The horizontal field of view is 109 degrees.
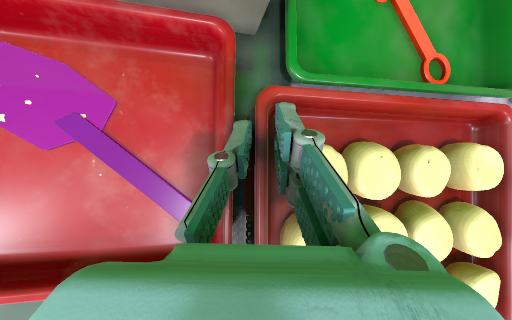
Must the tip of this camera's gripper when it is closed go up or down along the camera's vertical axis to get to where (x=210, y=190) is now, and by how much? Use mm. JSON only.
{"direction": "down", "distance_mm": 26}

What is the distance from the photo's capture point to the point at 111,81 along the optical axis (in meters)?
0.147

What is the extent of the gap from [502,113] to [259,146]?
0.262 metres

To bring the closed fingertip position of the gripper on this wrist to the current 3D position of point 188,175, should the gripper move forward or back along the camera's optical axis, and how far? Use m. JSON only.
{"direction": "forward", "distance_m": 0.027}

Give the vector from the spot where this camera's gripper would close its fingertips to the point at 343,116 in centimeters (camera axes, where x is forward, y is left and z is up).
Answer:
(5.3, -8.1, 3.0)

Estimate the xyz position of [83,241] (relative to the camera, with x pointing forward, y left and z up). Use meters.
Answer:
(0.143, 0.133, -0.063)

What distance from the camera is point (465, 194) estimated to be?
214 millimetres

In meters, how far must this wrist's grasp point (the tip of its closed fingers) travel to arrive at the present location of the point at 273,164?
0.046

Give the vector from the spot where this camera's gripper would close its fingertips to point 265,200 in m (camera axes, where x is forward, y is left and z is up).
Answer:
(0.013, -0.002, -0.044)

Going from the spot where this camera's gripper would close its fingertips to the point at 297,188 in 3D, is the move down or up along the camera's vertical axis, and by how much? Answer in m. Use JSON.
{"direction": "down", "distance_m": 0.028}

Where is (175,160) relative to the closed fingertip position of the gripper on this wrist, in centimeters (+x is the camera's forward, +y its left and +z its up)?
(2.5, 7.3, -1.3)

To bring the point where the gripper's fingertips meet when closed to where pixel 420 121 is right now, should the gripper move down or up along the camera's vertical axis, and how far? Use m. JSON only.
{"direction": "up", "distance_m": 0.029}

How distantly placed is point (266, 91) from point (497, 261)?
0.305 metres

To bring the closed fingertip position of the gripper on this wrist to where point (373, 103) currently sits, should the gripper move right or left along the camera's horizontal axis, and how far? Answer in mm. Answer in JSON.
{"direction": "right", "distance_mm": 99}

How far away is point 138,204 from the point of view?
5.90 inches

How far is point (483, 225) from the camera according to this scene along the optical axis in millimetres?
182

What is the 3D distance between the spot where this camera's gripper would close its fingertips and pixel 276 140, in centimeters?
1.4

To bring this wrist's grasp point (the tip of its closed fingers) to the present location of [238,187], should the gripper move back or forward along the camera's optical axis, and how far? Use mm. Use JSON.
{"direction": "forward", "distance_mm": 38}

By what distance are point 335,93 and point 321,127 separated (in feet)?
0.118

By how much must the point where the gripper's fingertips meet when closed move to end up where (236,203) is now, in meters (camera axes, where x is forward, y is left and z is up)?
(0.038, 0.023, -0.052)
